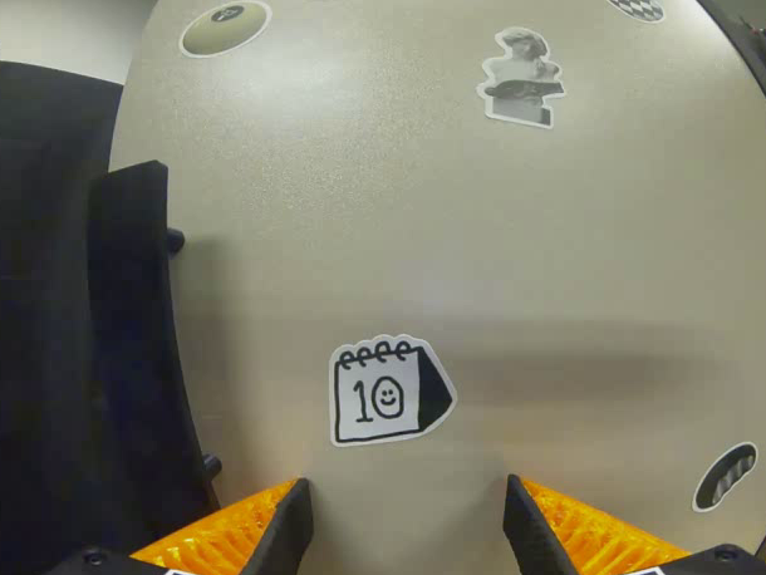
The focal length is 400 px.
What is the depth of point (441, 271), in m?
0.14
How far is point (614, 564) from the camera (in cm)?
7.7
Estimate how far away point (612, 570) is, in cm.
7.4
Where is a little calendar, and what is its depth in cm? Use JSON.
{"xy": [394, 396], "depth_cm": 14.5}
